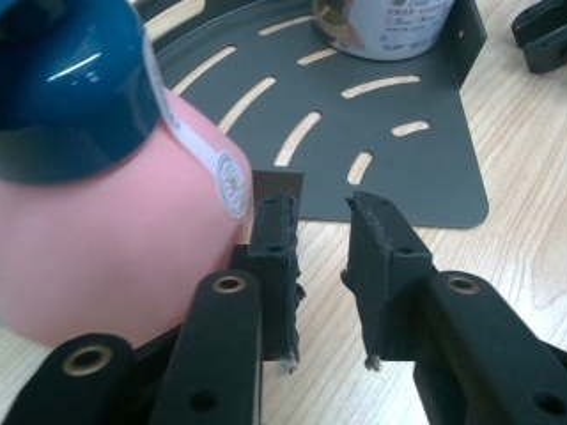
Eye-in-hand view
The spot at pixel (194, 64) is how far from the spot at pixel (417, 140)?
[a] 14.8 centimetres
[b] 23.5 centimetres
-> [a]
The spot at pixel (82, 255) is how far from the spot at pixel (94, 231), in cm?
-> 0.7 centimetres.
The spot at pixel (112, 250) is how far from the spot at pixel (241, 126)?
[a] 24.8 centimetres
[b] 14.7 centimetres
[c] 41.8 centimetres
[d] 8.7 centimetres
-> [b]
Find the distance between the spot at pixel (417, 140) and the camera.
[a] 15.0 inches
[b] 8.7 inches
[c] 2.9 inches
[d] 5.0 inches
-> [b]
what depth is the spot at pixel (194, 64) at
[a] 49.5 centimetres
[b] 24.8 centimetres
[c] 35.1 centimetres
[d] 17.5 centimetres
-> [b]
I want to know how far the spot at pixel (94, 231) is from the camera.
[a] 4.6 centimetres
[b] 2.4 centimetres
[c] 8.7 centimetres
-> [c]
